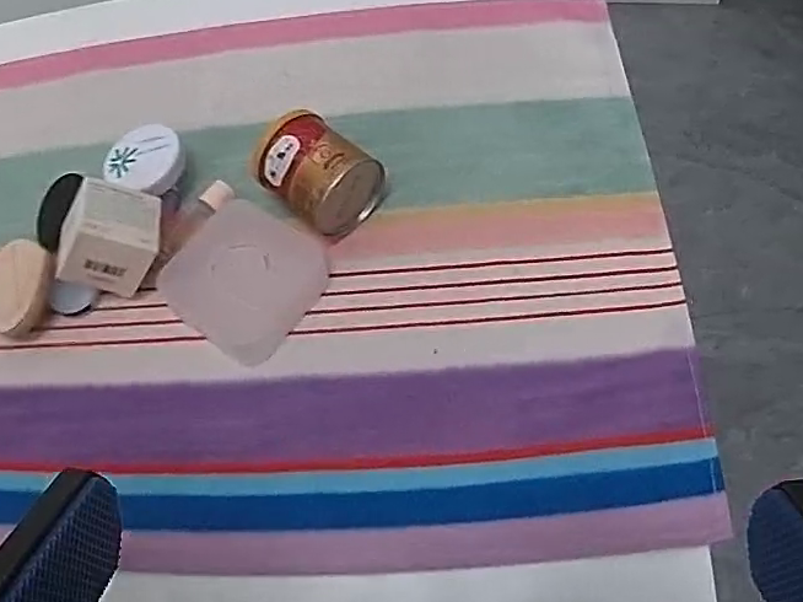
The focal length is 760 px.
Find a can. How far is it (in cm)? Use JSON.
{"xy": [319, 172], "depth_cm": 43.5}
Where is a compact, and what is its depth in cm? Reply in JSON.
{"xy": [19, 289], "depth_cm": 43.7}
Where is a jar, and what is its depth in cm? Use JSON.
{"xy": [145, 156], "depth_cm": 47.1}
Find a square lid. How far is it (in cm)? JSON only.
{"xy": [246, 283], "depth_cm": 45.0}
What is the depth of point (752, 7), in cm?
122.3
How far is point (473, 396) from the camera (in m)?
0.41
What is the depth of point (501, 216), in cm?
47.1
